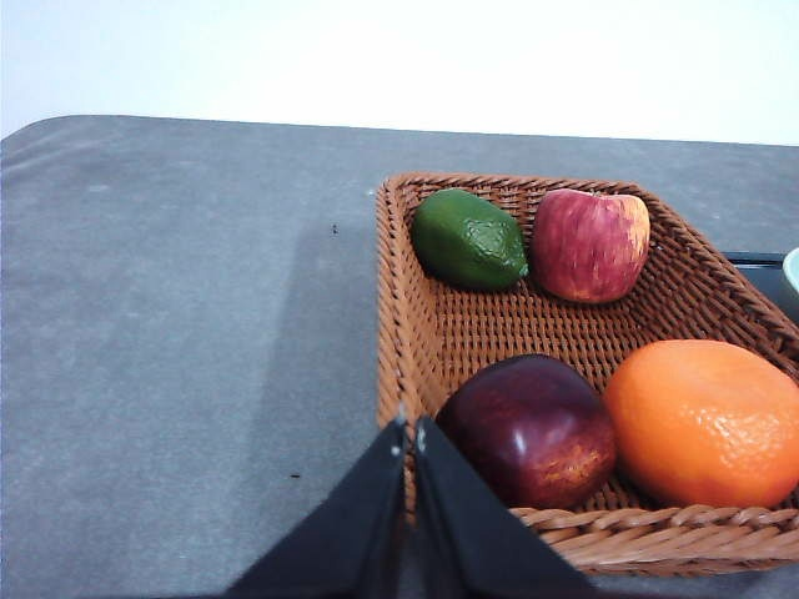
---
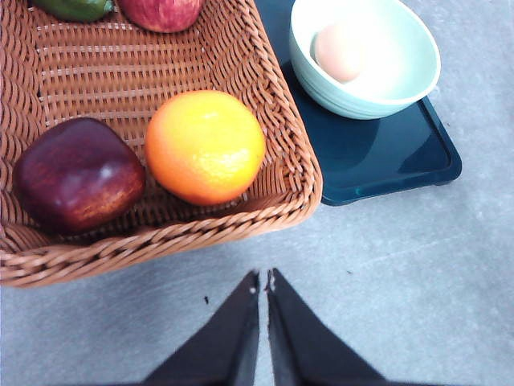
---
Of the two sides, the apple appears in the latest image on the left.
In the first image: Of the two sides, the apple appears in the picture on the right.
